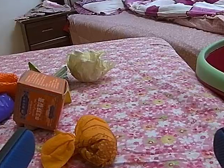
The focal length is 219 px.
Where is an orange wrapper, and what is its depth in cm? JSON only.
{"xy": [86, 144], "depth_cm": 16.3}
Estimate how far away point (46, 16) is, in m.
1.804
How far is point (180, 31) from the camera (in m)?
1.015
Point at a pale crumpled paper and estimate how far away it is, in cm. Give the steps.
Pixel: (86, 65)
Endpoints: (67, 66), (115, 66)
Size in the image = 115 - 67 = 48 px
Real size: about 7.3 cm
Distance = focal length * real size / size in the image = 219 * 7.3 / 48 = 33.3 cm
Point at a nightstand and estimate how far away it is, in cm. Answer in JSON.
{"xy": [44, 30], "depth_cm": 182.5}
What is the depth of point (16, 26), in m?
1.970
